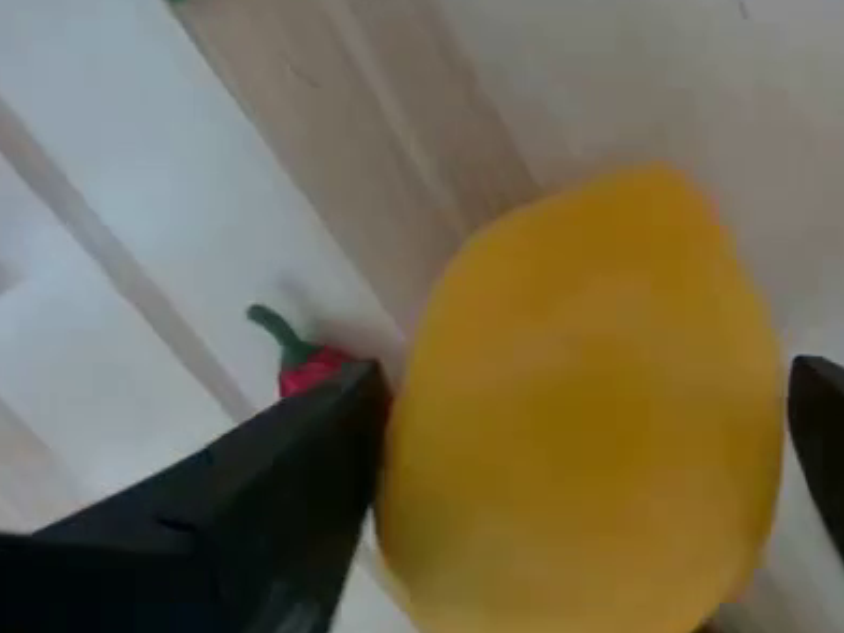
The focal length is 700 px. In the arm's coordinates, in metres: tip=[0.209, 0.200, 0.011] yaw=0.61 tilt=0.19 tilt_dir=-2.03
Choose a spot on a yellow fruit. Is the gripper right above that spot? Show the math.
Yellow fruit: pixel (576, 408)
Going straight down, the gripper lands at: (589, 389)
Offset right in the image ≈ 0.000 m
Offset up in the image ≈ 0.016 m (as if seen from straight overhead; perspective puts the point's pixel below the landing spot)
Image right, in the arm's axes = (cos(yaw), sin(yaw)) = (cos(0.61), sin(0.61)) = (0.820, 0.573)
Image up, in the arm's axes = (-sin(yaw), cos(yaw)) = (-0.573, 0.820)
Move = offset right × image right + offset up × image up = 0.000 × (0.820, 0.573) + 0.016 × (-0.573, 0.820) = (-0.009, 0.013) m
New position = tip + move = (0.209, 0.200) + (-0.009, 0.013) = (0.200, 0.213) m
Length of the move = √((-0.009)² + 0.013²) = 0.016 m
Lined up (within 0.02 m)? 0.016 < 0.02, so yes
